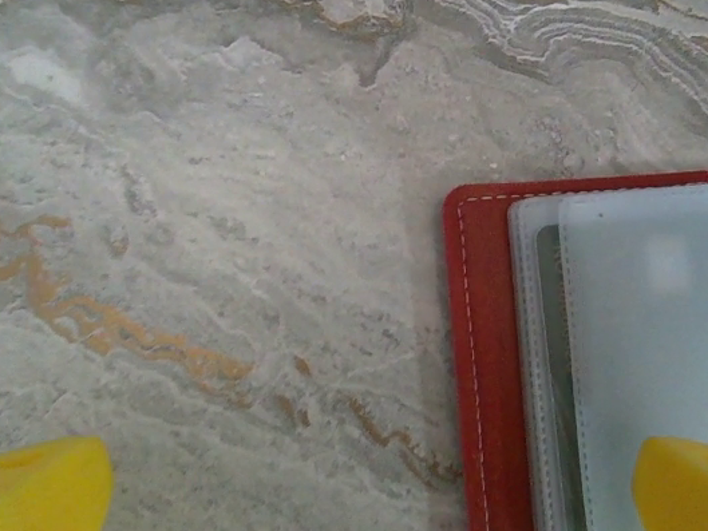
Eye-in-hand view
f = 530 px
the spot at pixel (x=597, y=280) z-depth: 11 cm.
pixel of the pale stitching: (x=474, y=391)
